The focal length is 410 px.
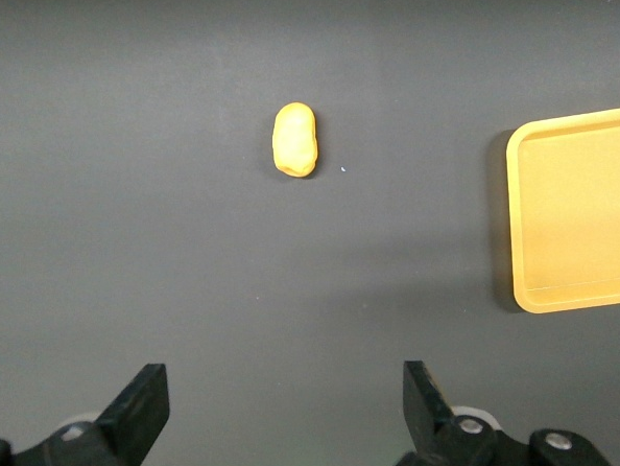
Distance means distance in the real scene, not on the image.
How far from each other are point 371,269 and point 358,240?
1.80 inches

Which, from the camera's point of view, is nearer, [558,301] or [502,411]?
[558,301]

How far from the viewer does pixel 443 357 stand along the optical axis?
607 mm

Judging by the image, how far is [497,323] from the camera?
0.594m

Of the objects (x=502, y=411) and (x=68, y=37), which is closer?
(x=68, y=37)

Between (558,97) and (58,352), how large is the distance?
81.6cm

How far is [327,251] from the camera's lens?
1.914 ft

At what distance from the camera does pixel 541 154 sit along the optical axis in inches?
21.36

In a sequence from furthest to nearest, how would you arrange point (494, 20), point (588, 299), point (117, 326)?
point (117, 326) > point (588, 299) > point (494, 20)

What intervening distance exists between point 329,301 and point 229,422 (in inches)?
10.22

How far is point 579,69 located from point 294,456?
69.8 cm

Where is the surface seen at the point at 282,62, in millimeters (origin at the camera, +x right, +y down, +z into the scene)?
(-37, -226, 536)

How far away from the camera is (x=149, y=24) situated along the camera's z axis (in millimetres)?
532

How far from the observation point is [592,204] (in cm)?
55.2

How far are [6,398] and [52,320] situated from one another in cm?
16.4

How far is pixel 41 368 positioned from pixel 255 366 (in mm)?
342

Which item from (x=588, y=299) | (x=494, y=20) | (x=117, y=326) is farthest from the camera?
(x=117, y=326)

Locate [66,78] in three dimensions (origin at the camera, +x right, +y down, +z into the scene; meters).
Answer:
(-0.332, -0.210, 0.549)

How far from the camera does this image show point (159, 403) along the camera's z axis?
14.5 cm

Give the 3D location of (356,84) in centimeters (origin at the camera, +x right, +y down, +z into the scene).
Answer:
(6.2, -19.8, 53.8)

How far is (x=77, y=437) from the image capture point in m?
0.104

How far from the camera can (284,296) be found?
59.8 cm

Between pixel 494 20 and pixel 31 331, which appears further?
pixel 31 331
